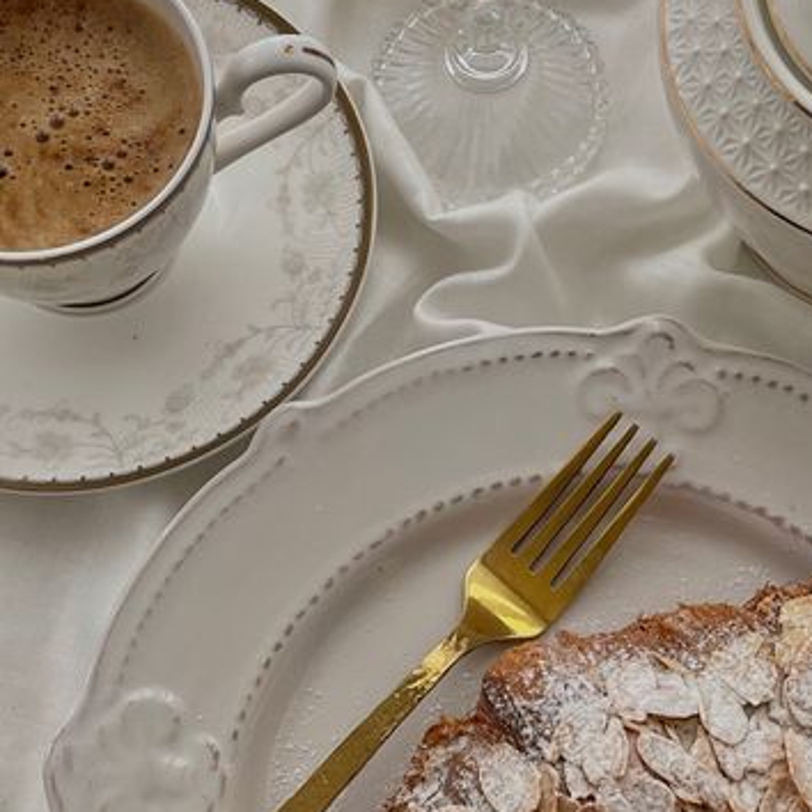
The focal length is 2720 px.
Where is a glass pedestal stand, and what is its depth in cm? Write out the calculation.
Pixel: (494, 92)
Edges: (391, 35), (597, 150)
Size in pixels = sqrt((597 - 391)^2 + (150 - 35)^2) = 236 px
Actual size ≈ 5.9 cm
Distance from the camera = focal length * actual size / size in pixels = 2720 * 5.9 / 236 = 68.0 cm
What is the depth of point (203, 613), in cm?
61.3
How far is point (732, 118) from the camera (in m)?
0.581
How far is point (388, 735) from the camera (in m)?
0.609
